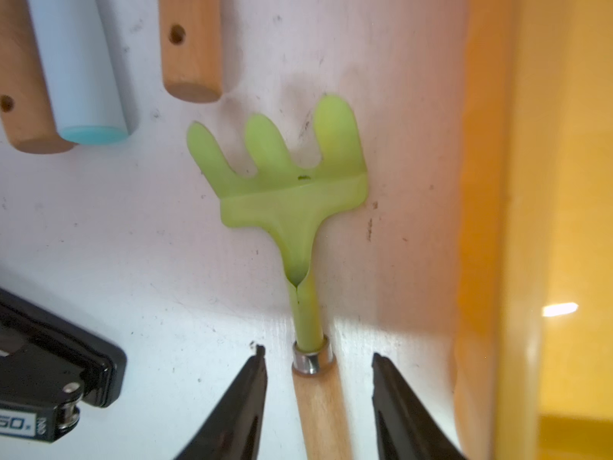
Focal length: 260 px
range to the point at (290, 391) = 14 centimeters
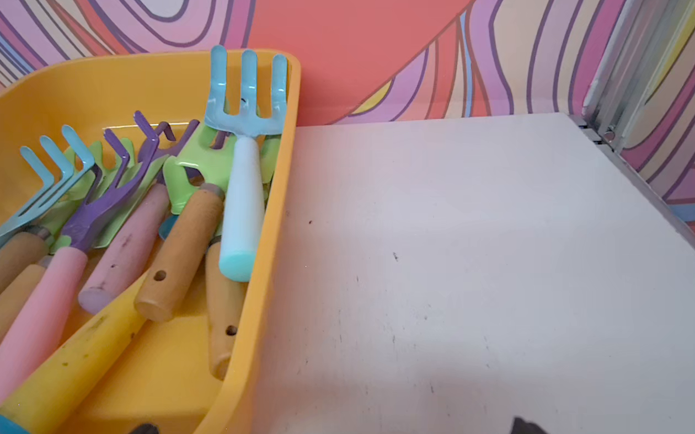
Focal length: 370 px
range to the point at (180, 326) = 22 centimeters
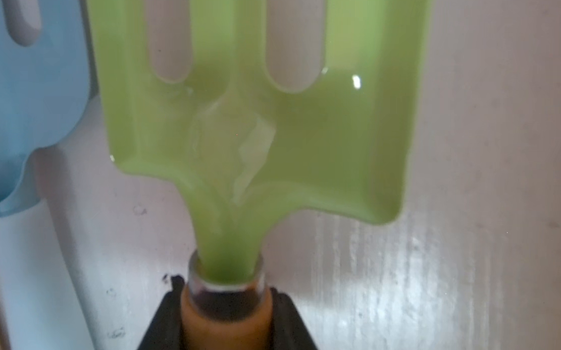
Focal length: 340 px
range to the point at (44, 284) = 11 centimeters
